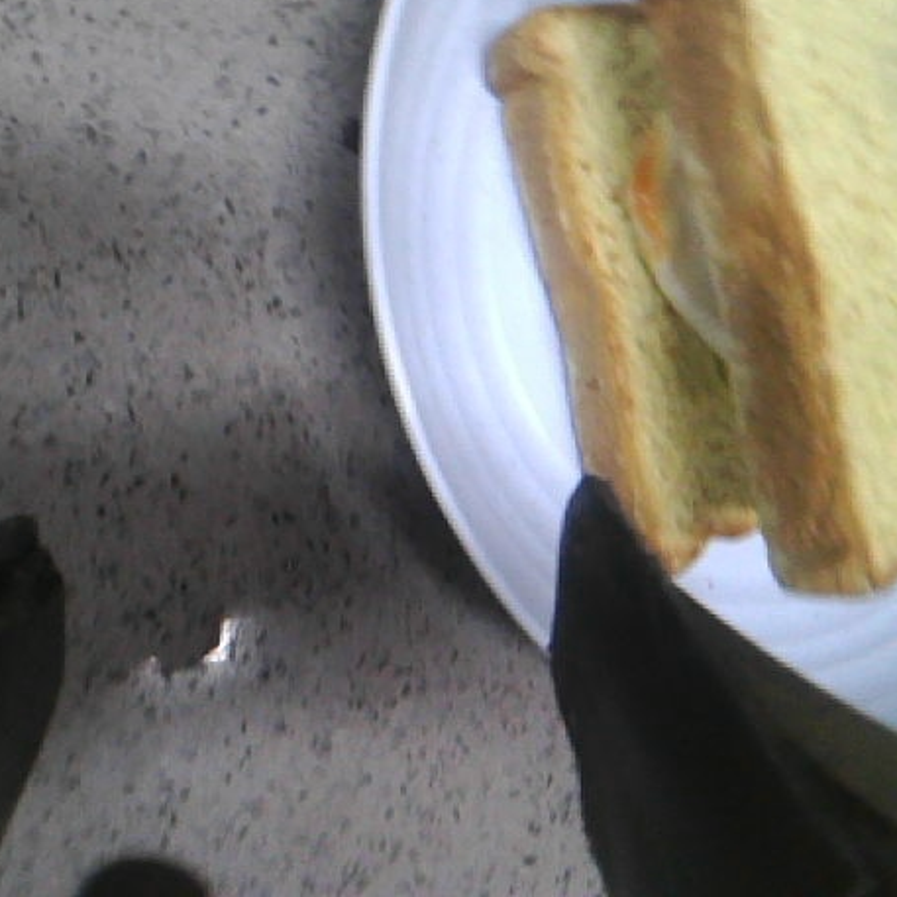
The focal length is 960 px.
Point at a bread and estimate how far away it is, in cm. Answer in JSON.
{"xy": [574, 73], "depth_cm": 19.6}
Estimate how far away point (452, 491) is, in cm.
17.6
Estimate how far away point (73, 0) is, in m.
0.188
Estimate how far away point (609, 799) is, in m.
0.097
